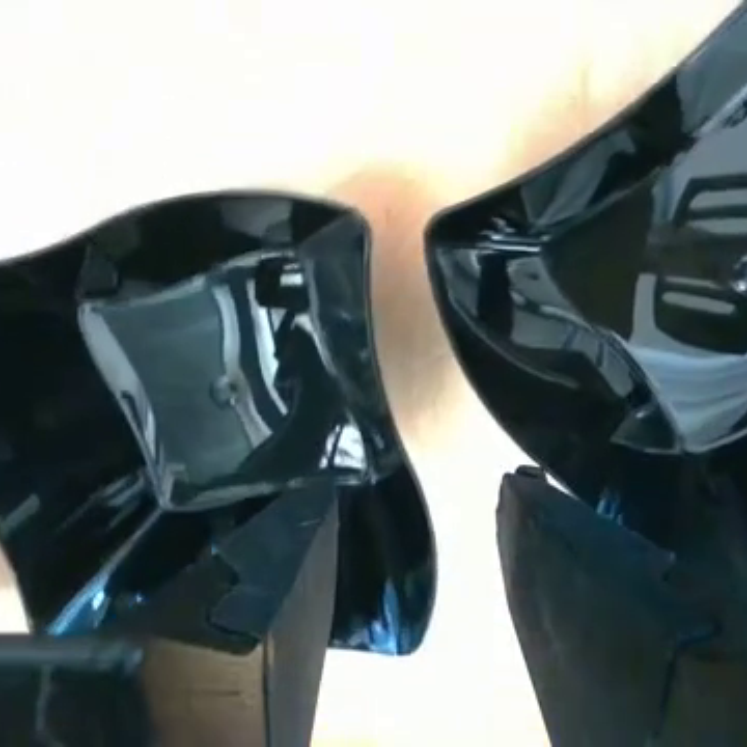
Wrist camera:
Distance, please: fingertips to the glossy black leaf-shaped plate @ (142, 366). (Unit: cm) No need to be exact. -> It measures 6 centimeters.
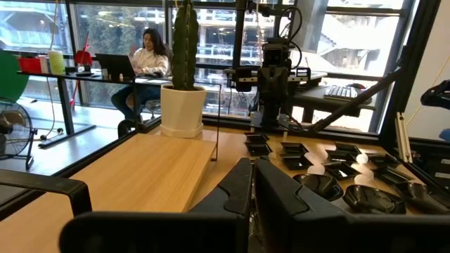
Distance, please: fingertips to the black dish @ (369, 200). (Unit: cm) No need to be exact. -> It measures 41 centimeters.
